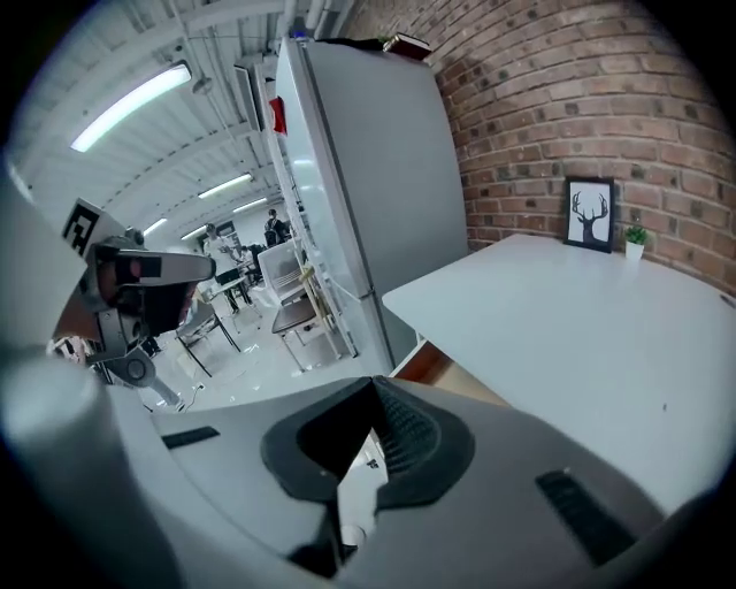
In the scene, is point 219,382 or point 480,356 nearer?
point 480,356

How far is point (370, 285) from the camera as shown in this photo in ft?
1.75

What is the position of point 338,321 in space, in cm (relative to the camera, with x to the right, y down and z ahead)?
(-21.7, 19.7, 114.6)

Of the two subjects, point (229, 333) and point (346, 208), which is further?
point (229, 333)

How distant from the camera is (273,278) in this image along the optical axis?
1.48m

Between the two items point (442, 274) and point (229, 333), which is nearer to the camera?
point (442, 274)

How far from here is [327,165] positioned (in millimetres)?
368

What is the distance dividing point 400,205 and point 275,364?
5.483 feet

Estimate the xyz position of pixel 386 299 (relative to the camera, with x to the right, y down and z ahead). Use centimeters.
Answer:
(3.4, 1.6, 37.1)

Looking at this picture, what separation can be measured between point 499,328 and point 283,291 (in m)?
1.68

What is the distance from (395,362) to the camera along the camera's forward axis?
2.230ft

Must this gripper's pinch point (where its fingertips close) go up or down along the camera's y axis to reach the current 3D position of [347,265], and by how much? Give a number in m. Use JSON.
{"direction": "up", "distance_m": 0.129}

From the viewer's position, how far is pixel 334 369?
126.4 cm

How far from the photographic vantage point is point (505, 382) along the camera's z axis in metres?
0.16

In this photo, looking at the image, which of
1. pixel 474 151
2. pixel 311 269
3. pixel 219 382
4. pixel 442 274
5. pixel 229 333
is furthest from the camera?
pixel 229 333

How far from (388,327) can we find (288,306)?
105.9 centimetres

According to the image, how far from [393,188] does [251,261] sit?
4778mm

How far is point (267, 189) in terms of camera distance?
329.1 centimetres

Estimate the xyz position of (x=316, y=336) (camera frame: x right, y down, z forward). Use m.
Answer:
(-0.544, 0.445, 1.677)

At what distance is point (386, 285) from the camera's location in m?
0.56

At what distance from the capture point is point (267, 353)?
1.62m

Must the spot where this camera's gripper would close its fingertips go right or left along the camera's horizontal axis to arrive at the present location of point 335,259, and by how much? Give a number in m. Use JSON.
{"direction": "left", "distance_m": 0.117}

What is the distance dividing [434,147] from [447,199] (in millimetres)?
194

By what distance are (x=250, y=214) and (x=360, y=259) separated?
14.129 ft

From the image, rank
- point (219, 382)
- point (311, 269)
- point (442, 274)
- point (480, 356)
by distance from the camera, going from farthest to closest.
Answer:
1. point (219, 382)
2. point (311, 269)
3. point (442, 274)
4. point (480, 356)

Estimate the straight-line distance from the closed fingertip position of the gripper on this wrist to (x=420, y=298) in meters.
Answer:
0.27

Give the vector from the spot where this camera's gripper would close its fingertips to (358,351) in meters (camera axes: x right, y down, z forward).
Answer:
(-0.083, 0.360, 1.070)
